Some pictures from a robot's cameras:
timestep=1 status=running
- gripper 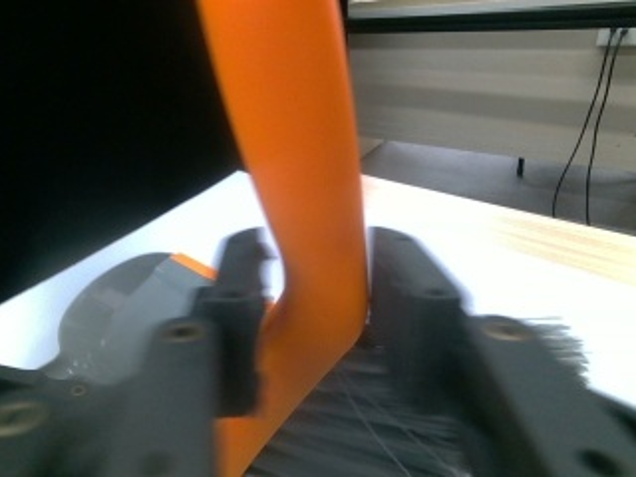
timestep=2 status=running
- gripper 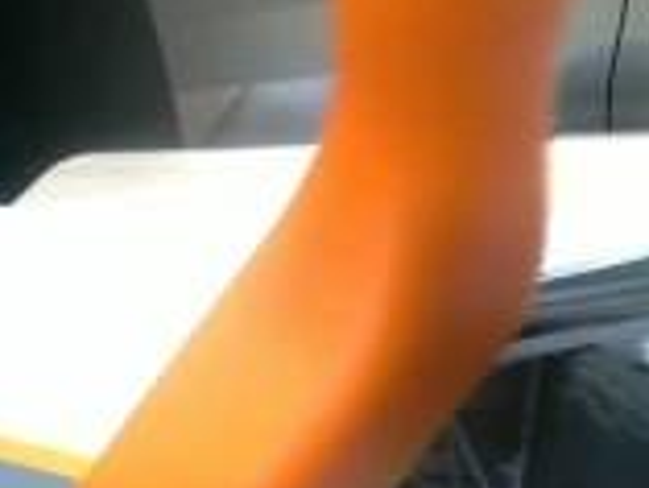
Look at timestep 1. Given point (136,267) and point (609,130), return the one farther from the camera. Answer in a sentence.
When point (136,267) and point (609,130) are compared by camera distance, the farther is point (609,130).

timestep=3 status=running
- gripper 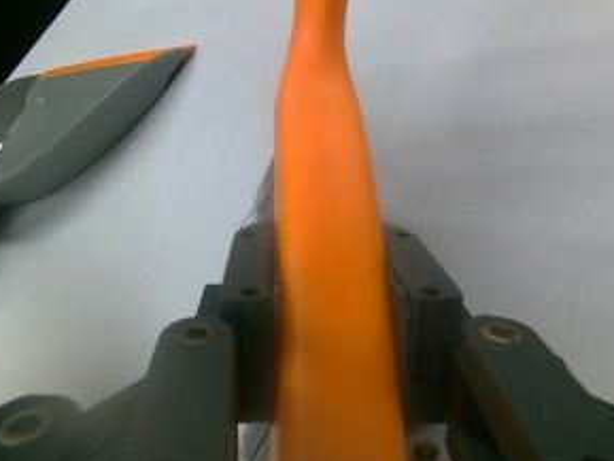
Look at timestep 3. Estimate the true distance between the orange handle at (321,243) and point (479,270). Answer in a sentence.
From the orange handle at (321,243) to point (479,270) it is 2.6 in.

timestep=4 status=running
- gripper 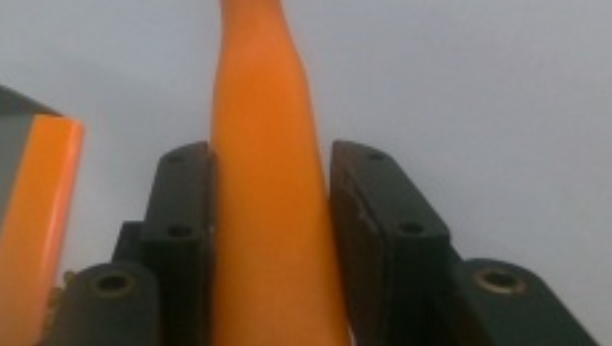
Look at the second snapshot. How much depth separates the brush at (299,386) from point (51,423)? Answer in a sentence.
Subtracting the depth of the brush at (299,386) from that of point (51,423) gives 10.7 in.

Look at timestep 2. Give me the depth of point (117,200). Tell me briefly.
The distance between the lens and point (117,200) is 21.1 in.

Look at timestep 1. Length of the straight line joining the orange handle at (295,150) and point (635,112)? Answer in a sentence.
The Euclidean distance from the orange handle at (295,150) to point (635,112) measures 55.6 in.

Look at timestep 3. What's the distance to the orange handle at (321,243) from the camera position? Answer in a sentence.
Seen from the camera, the orange handle at (321,243) lies at a depth of 3.5 in.

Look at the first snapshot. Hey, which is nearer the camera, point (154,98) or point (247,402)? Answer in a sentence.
Out of point (154,98) and point (247,402), closest to the camera is point (247,402).

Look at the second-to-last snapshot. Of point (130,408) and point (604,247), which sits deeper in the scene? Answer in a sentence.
In terms of distance to the camera, between point (130,408) and point (604,247) the larger belongs to point (604,247).

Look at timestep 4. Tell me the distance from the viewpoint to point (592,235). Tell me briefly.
Along the camera's viewing axis, point (592,235) is 7.4 in out.

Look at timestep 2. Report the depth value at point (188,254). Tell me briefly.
Point (188,254) has a depth from the camera of 17.1 in.

